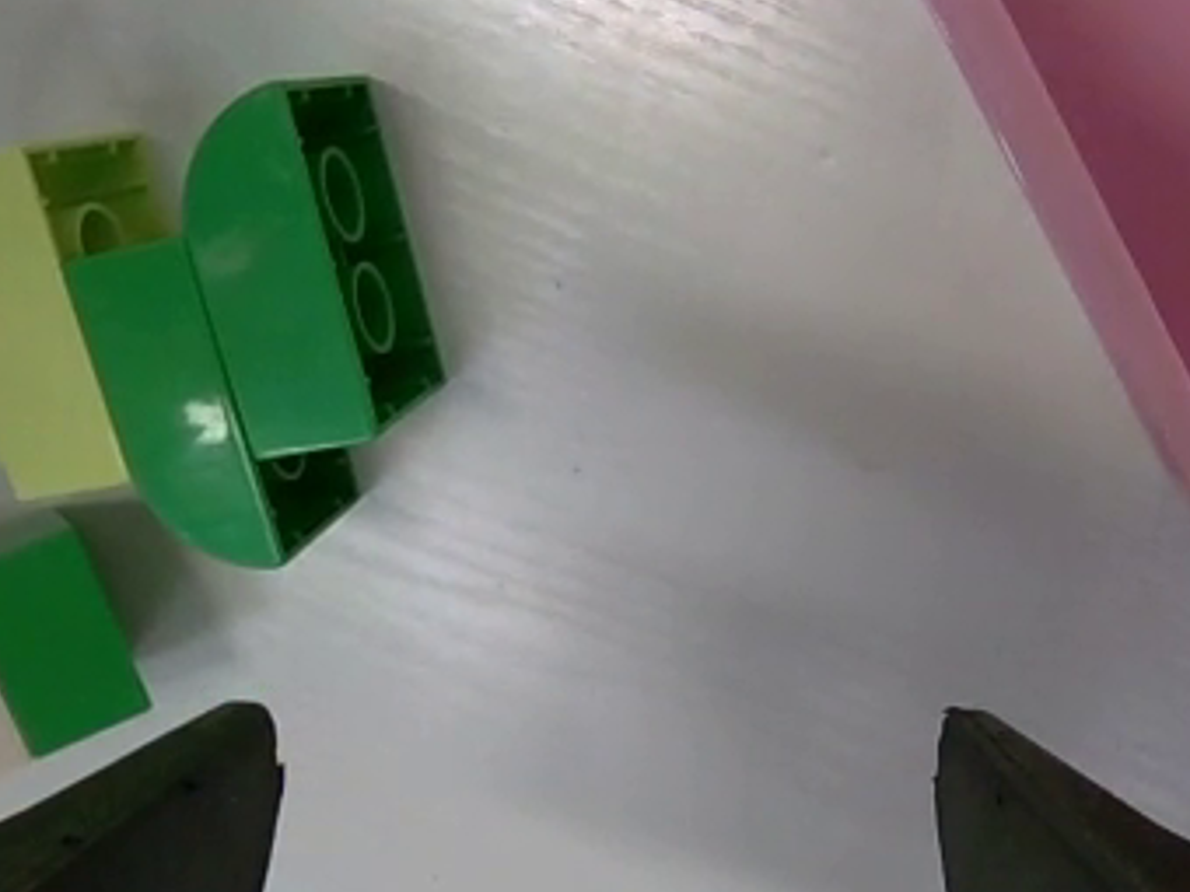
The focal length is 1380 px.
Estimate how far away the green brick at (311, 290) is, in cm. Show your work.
Real size ≈ 4.6 cm
Endpoints: (258, 91), (353, 442)
Size in the image = √((353 − 258)² + (442 − 91)²) = 364 px
Distance from the camera = focal length × real size / size in the image = 1380 × 4.6 / 364 = 17.4 cm
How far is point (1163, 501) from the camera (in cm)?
20.3
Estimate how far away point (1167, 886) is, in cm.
9.3
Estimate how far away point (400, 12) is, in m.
0.195
